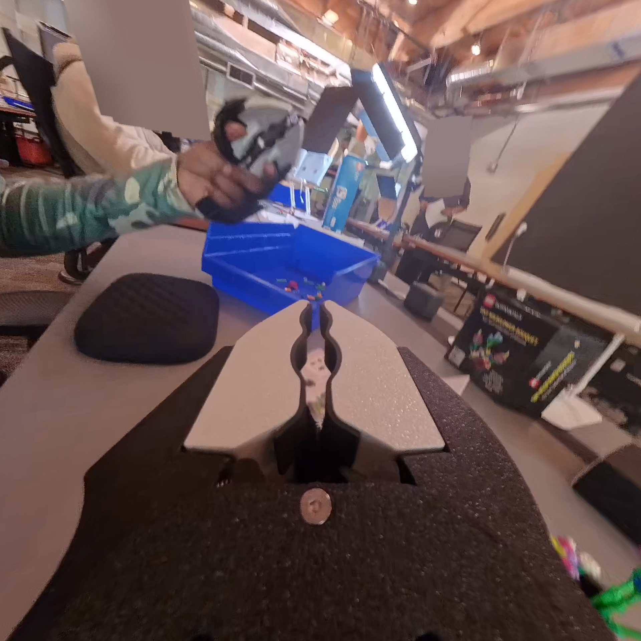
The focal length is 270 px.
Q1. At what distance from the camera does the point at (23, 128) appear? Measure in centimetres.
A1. 344.2cm from the camera.

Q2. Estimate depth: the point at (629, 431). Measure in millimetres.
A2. Looks like 1425mm.

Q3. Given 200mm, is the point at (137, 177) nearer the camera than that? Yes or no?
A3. no

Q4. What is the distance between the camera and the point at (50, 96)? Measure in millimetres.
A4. Looks like 759mm.

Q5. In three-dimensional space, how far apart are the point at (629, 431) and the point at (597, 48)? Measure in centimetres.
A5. About 321.5cm apart.

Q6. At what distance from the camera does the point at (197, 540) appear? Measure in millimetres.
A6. It's roughly 45mm from the lens.

